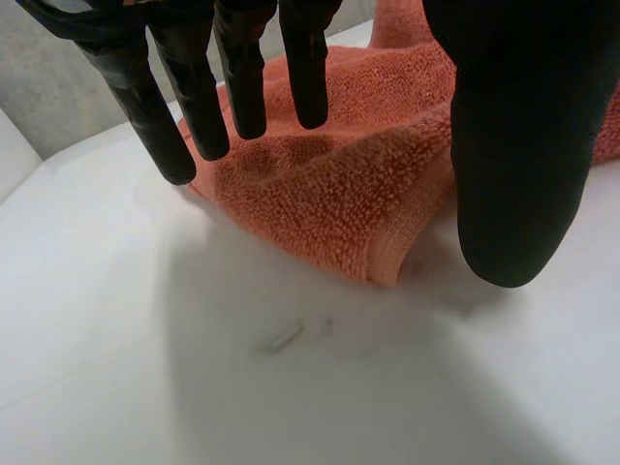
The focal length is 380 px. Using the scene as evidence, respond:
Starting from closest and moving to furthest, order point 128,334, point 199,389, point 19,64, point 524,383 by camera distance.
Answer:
point 524,383 → point 199,389 → point 128,334 → point 19,64

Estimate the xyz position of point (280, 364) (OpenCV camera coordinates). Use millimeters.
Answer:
(-10, 43, 127)

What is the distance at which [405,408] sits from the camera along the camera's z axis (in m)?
0.107

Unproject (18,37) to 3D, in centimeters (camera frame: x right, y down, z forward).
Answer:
(-39.5, -26.9, 51.2)

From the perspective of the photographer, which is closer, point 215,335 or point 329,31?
point 215,335

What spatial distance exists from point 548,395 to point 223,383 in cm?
9.6

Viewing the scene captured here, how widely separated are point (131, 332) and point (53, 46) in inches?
22.01

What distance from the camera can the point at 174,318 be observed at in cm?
15.4

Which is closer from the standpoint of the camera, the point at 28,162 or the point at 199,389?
the point at 199,389

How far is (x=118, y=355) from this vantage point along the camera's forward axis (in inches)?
5.73

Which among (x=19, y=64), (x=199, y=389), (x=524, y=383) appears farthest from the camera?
(x=19, y=64)

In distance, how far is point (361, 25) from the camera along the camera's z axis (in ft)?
2.003

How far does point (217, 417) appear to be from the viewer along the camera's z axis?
0.119 m

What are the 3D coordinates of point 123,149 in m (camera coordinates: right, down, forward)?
(-0.208, -0.095, 0.419)

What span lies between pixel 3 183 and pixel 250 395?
49.4cm

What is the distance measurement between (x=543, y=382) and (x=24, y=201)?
46.1 centimetres

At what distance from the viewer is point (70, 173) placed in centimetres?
41.4

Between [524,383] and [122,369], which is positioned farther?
[122,369]

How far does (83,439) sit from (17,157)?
53.2cm

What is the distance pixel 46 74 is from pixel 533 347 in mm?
669

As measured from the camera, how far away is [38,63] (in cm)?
53.0

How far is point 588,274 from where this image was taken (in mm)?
125

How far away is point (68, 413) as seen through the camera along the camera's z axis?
131 mm
